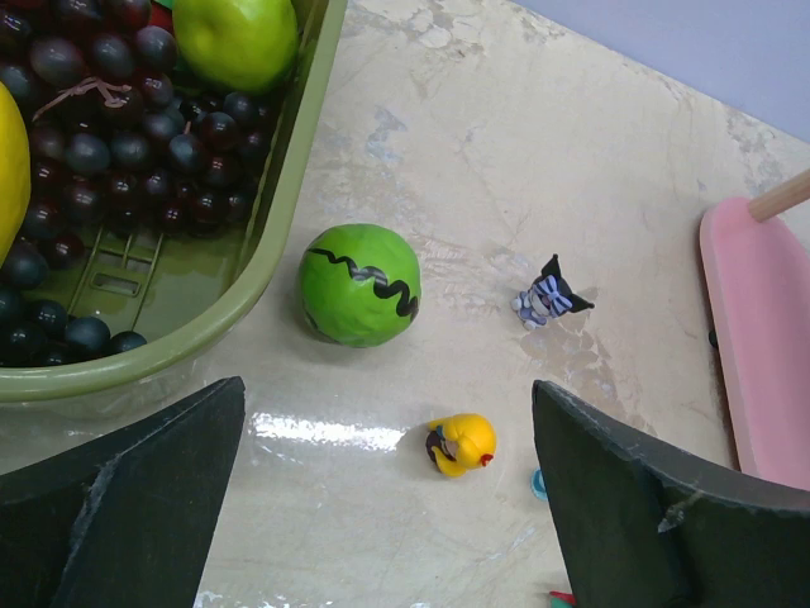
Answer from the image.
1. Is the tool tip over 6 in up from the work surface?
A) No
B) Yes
B
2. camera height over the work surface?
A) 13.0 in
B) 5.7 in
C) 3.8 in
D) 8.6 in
A
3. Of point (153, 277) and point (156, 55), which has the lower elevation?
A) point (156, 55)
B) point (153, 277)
B
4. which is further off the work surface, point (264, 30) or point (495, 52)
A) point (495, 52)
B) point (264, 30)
B
